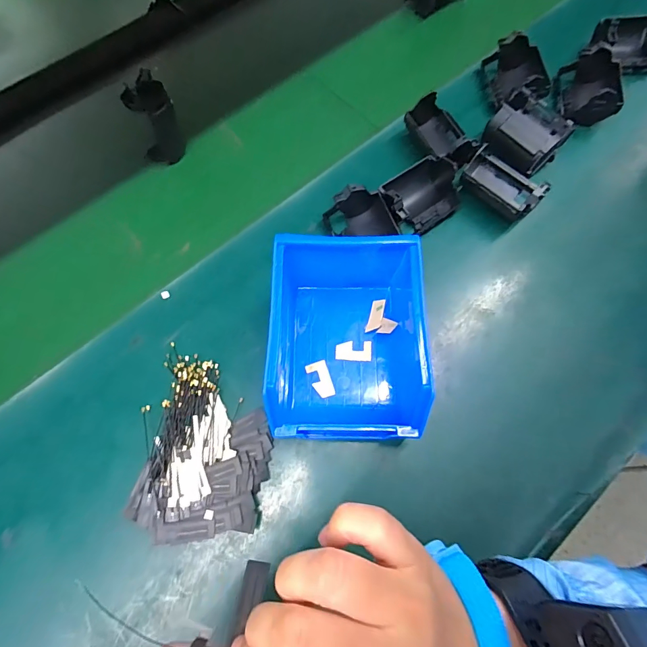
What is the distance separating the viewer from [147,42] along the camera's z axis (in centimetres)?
49.3

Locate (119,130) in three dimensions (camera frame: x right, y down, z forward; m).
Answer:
(-0.258, -0.244, 0.497)

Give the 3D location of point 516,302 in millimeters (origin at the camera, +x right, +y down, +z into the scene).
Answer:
(174, -19, 353)

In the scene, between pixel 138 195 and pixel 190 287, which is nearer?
pixel 190 287

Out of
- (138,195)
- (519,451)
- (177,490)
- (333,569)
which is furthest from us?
(138,195)

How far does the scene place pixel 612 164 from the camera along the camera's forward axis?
39.8cm

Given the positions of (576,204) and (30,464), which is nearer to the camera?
(30,464)

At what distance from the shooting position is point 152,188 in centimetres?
40.3

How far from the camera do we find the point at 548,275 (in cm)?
36.0

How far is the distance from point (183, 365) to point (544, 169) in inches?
15.42

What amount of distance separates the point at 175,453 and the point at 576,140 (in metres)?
0.48

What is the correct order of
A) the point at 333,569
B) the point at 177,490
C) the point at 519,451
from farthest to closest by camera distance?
the point at 519,451 → the point at 177,490 → the point at 333,569

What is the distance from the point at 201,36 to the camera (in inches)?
19.96

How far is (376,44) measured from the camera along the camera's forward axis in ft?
1.63

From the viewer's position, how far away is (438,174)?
0.38 meters

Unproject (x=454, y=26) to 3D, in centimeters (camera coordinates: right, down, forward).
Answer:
(16.4, -37.3, 49.3)

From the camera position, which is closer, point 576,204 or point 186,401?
point 186,401

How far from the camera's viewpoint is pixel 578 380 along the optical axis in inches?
13.05

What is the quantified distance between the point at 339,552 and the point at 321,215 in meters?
0.30

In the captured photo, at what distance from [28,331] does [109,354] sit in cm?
9.0

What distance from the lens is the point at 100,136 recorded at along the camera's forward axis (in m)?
0.50

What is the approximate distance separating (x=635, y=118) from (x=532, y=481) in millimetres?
399

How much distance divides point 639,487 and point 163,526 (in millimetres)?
1215
